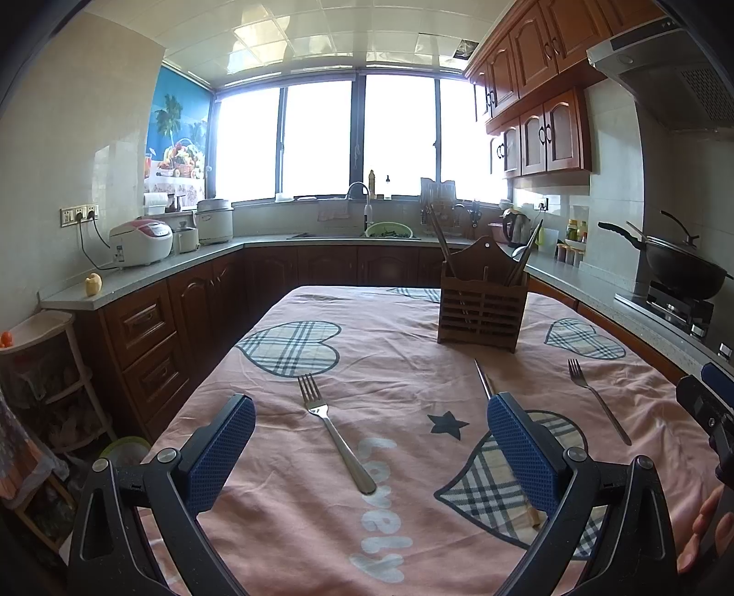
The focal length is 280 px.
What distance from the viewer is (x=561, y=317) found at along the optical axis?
1.926 ft

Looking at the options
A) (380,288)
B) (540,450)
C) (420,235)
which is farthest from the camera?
(420,235)

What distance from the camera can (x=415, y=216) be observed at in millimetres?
2002

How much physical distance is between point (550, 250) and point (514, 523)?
1583mm

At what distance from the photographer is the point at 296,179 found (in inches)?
83.92

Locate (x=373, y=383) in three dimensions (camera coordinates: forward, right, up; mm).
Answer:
(359, 3, -91)

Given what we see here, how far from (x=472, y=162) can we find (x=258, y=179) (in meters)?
1.83

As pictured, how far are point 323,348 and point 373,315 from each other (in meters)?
0.17

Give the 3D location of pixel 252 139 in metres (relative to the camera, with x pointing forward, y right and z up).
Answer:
(1.978, -1.039, 1.532)

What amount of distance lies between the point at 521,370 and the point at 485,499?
24.6 cm

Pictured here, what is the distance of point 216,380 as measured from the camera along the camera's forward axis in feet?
1.11

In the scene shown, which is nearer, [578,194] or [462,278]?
[462,278]

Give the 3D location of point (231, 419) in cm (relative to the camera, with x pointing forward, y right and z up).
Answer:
(8.5, -4.8, -3.7)

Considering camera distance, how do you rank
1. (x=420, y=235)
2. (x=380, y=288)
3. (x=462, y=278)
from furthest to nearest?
(x=420, y=235)
(x=380, y=288)
(x=462, y=278)

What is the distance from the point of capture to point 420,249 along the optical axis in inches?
61.79

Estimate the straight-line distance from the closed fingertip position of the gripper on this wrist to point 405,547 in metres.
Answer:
0.14

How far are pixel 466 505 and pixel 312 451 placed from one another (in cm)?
15.3

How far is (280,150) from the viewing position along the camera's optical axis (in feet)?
6.61

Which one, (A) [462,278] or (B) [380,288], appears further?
(B) [380,288]

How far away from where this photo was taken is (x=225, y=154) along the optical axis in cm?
201.6

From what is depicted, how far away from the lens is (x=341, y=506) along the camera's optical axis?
0.624 feet

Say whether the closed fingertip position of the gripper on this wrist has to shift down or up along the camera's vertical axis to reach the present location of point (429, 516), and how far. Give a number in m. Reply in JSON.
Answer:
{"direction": "down", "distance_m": 0.128}

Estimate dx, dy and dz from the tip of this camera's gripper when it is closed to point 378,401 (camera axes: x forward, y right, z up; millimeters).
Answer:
(197, 10, -70)

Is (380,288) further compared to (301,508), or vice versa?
(380,288)

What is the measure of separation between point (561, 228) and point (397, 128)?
1488 millimetres

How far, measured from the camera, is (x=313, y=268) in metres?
1.62

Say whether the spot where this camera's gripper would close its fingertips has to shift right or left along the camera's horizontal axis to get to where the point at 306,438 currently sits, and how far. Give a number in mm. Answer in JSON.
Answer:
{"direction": "left", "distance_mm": 66}
